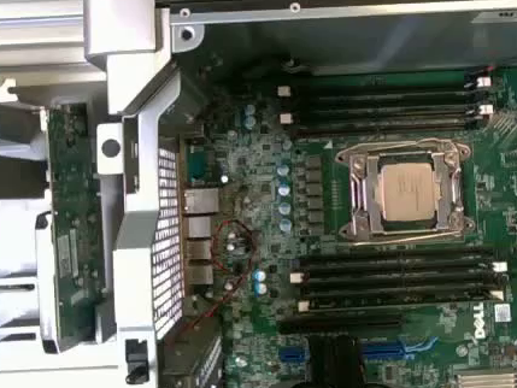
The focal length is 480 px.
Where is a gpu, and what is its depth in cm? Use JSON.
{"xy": [68, 223], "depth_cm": 31.2}
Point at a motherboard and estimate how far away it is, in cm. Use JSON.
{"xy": [507, 176], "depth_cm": 35.8}
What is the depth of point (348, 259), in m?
0.354
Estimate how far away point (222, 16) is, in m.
0.214
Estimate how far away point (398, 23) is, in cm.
23.5
